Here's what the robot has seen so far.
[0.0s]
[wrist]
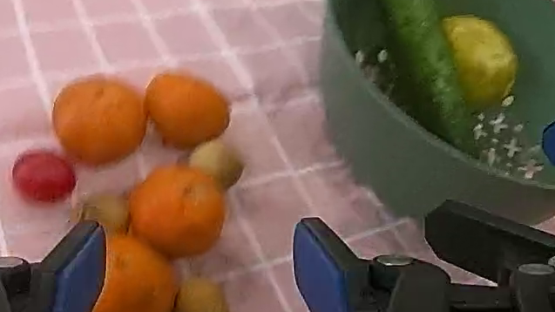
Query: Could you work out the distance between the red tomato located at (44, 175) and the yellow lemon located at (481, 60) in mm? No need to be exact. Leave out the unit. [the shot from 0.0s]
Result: 252
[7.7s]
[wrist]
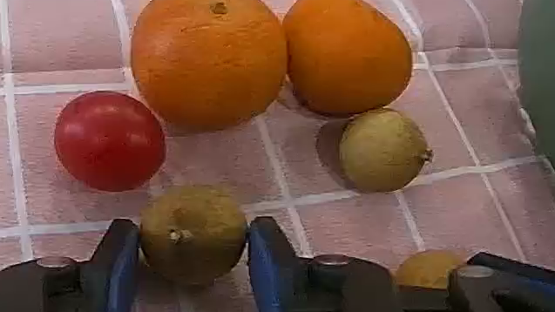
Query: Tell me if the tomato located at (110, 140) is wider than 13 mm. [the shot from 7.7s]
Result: Yep
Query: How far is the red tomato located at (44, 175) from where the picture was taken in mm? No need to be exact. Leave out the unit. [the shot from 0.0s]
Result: 289
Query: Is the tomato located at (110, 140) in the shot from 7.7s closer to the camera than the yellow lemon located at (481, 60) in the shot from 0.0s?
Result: Yep
